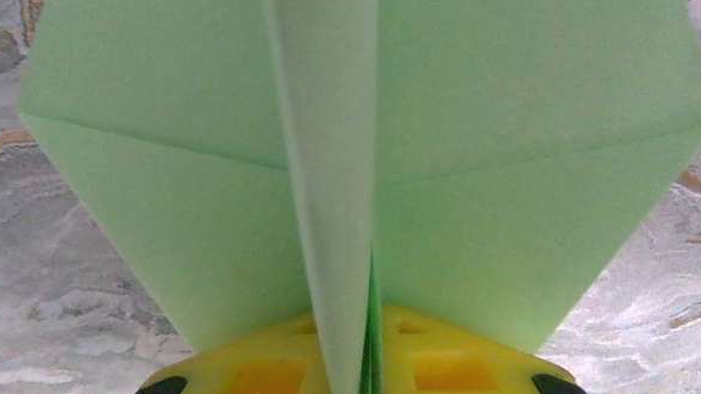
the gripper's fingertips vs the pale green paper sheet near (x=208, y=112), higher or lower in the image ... lower
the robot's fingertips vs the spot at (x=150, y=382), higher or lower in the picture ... higher
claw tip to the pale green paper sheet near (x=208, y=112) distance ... 52 mm
